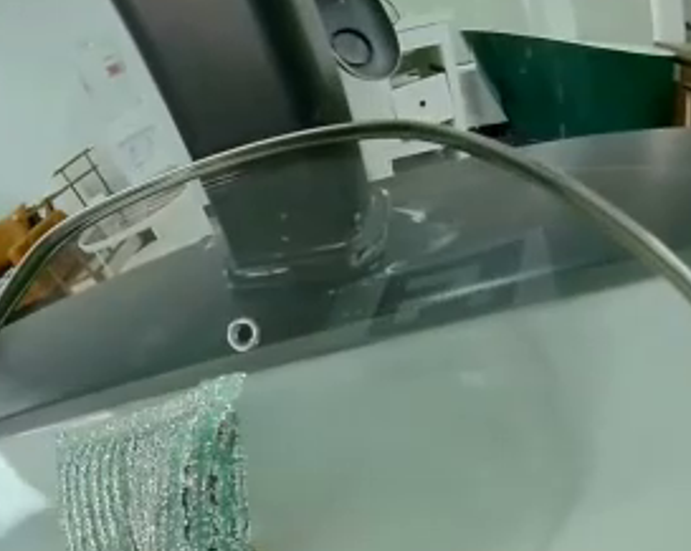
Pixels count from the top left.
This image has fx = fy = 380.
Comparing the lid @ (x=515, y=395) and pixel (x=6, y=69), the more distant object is pixel (x=6, y=69).
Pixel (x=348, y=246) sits 127 millimeters from the camera.
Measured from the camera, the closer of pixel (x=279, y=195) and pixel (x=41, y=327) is pixel (x=279, y=195).
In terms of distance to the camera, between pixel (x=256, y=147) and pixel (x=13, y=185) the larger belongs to pixel (x=13, y=185).
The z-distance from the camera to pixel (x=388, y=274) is 124 millimeters.
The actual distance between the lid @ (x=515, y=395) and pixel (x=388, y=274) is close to 56 millimeters.
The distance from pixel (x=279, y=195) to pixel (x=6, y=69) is 2846 millimeters.
